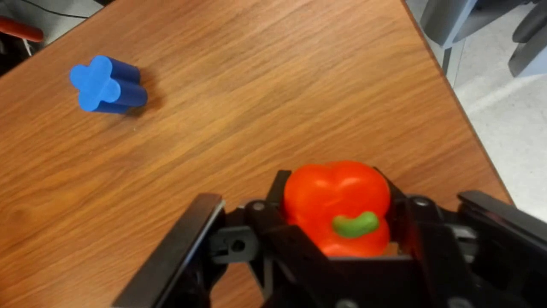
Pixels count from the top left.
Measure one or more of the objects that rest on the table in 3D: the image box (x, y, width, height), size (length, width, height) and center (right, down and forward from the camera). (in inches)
blue flower-shaped block: [70, 55, 77, 58]; [1.6, 1.6, 1.7]; [-5.2, -2.2, 10.4] in

